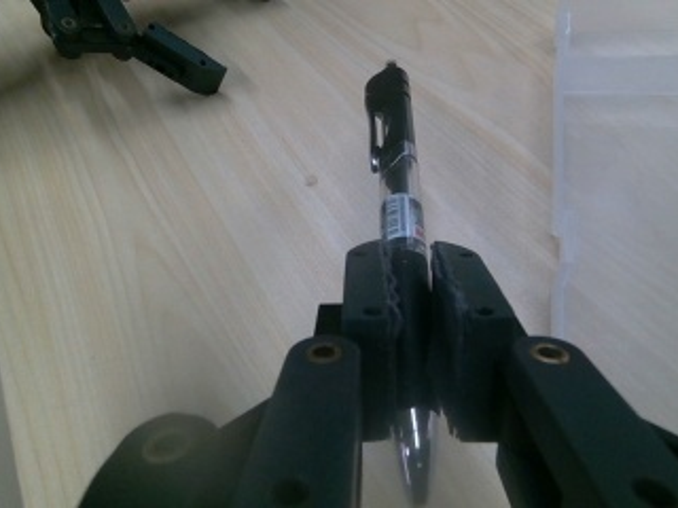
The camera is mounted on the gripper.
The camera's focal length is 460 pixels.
Question: Need depth of the point at column 170, row 140 from the camera.
Answer: about 24.1 centimetres

Question: Please identify which of the black pen at column 399, row 180 and the point at column 460, row 197 is nearest the camera.
Answer: the black pen at column 399, row 180

Question: i need the depth for the point at column 395, row 170
Answer: about 12.5 centimetres

